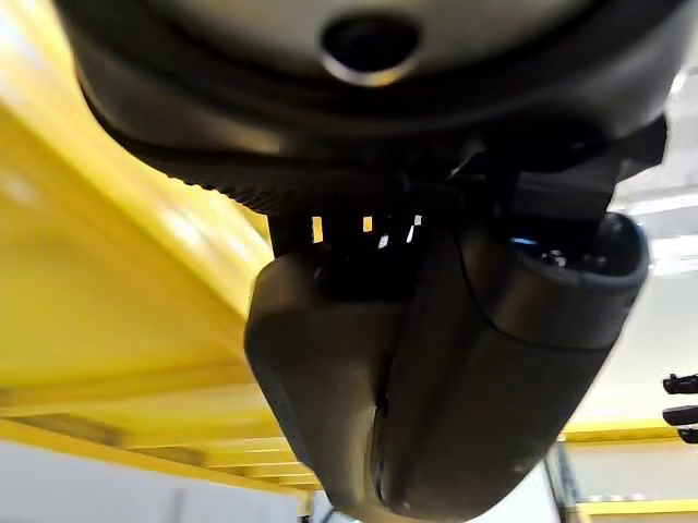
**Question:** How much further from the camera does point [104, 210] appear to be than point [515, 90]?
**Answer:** Around 7 cm.

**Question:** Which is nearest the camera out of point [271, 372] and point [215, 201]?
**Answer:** Point [271, 372].

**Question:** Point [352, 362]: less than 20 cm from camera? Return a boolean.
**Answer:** True

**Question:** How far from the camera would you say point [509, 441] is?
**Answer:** Around 8 cm.

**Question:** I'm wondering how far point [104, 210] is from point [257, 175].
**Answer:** Around 10 cm.

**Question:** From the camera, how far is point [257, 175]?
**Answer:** Around 6 cm.

